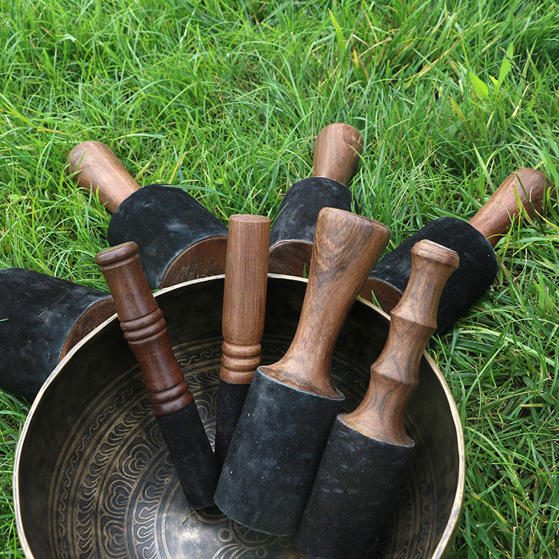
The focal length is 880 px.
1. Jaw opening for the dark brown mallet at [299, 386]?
2.3 inches.
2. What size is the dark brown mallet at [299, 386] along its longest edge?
8.7 inches.
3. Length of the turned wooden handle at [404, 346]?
5.2 inches.
